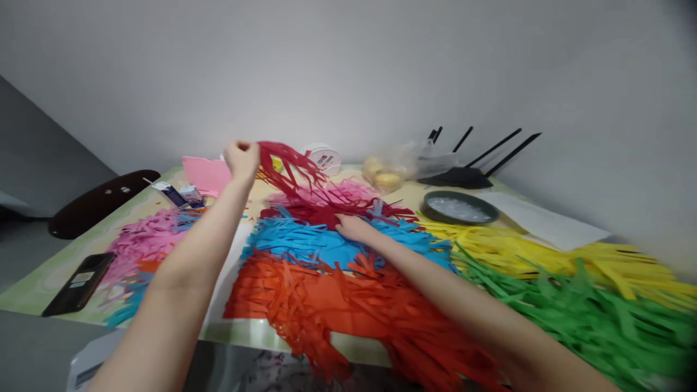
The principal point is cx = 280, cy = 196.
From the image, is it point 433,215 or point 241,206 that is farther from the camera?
point 433,215

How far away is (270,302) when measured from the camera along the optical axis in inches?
13.47

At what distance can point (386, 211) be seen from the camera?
0.524 meters

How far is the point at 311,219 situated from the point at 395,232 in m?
0.214

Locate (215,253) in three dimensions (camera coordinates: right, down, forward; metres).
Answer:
(-0.092, 0.107, 0.247)

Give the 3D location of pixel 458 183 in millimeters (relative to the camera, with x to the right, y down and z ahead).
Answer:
(691, -71, 668)

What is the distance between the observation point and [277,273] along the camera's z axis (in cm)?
38.9

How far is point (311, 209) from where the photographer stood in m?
0.531

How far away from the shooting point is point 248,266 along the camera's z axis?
0.412m

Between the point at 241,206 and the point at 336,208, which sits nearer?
the point at 241,206

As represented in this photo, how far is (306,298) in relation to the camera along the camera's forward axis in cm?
34.8

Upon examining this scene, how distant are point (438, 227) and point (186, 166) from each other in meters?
0.844

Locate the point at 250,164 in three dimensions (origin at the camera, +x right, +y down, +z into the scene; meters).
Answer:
(-0.051, -0.077, 0.302)

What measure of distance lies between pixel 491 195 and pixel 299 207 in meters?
0.715

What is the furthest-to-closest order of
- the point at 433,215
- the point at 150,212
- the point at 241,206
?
the point at 150,212, the point at 433,215, the point at 241,206

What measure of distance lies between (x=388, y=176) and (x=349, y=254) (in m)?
0.394

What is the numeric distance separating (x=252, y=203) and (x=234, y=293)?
1.213 ft

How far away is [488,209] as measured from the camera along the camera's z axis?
19.14 inches

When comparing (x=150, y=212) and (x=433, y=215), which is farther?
(x=150, y=212)

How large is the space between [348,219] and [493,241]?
1.101ft

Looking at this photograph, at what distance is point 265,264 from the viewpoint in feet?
1.332

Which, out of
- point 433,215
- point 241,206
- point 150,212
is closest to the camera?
point 241,206

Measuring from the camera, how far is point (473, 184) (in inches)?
26.11
